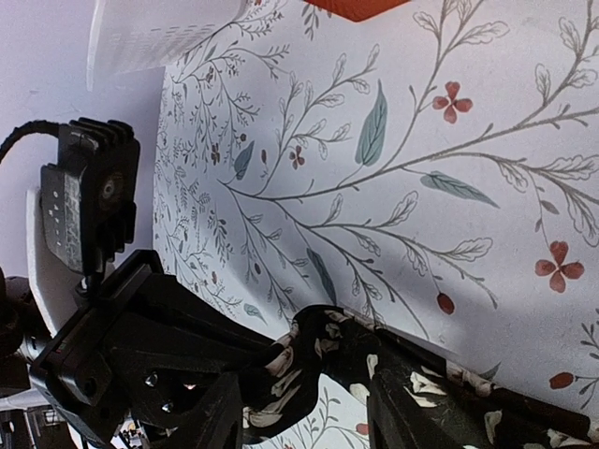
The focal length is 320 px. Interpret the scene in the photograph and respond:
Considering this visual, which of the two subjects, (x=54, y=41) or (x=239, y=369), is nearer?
(x=239, y=369)

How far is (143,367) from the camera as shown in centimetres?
11.0

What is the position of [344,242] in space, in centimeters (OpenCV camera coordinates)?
(1.9, 0.9, 14.0)

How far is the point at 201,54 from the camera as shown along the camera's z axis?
27.0 centimetres

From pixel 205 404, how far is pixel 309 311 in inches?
3.22

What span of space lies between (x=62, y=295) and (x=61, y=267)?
0.044 feet

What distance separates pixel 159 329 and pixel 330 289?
8.0 centimetres

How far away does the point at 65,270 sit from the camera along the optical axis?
0.110m

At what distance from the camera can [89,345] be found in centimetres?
10.0

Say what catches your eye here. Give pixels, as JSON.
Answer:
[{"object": "tie", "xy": [328, 347]}]

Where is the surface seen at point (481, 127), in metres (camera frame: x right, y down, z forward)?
(0.057, -0.030, 0.087)

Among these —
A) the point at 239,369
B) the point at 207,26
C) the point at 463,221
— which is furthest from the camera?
the point at 207,26

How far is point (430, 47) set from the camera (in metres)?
0.096

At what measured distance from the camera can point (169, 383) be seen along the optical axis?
4.92 inches

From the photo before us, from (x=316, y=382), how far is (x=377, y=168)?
0.322ft

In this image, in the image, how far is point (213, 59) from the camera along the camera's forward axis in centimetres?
24.6

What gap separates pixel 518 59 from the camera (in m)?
0.072

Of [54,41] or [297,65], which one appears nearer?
[297,65]
